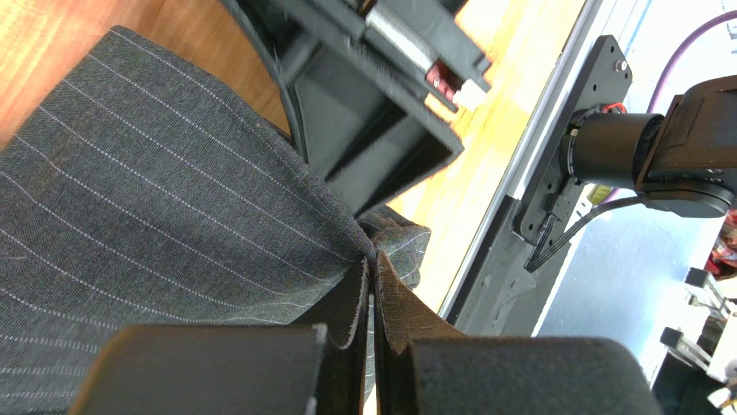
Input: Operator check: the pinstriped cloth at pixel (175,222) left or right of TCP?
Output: left
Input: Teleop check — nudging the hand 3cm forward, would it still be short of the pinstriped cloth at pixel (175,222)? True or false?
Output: false
